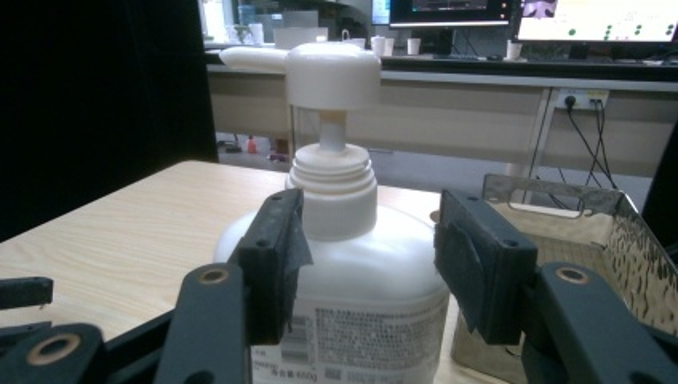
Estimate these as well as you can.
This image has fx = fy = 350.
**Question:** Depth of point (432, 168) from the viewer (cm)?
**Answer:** Approximately 222.4 centimetres

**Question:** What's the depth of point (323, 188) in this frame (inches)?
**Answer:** Approximately 4.4 inches

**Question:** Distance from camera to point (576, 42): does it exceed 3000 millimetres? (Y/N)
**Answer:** N

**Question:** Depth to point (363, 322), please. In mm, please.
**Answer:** Approximately 117 millimetres

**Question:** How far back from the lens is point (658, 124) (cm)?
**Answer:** Approximately 132.5 centimetres

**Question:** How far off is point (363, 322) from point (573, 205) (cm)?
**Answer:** Approximately 43.6 centimetres

